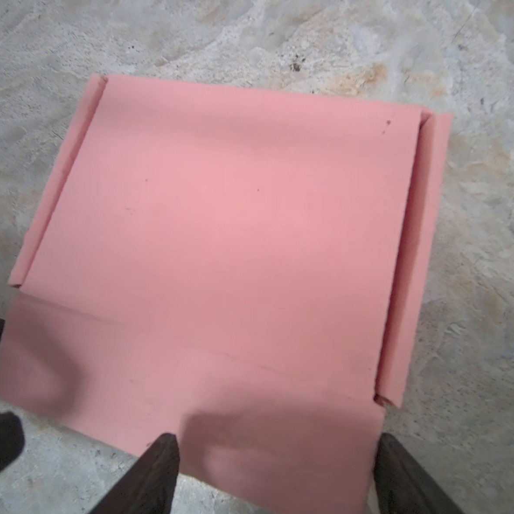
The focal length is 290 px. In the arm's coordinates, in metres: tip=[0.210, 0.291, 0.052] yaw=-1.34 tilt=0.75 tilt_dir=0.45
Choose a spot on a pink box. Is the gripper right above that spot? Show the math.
Pink box: pixel (222, 265)
Where the gripper would land: (266, 451)
Error right in the picture ≈ -0.015 m
Error up in the picture ≈ 0.058 m
Picture right, in the arm's axes = (cos(yaw), sin(yaw)) = (cos(-1.34), sin(-1.34)) = (0.229, -0.973)
Picture up, in the arm's axes = (-sin(yaw), cos(yaw)) = (0.973, 0.229)
Move = error right · picture right + error up · picture up = -0.015 · (0.229, -0.973) + 0.058 · (0.973, 0.229) = (0.053, 0.028) m
Goal = tip + move = (0.210, 0.291) + (0.053, 0.028) = (0.263, 0.319) m
Distance to move = √(0.053² + 0.028²) = 0.060 m
Lined up (within 0.02 m)? 0.060 ≥ 0.02, so no
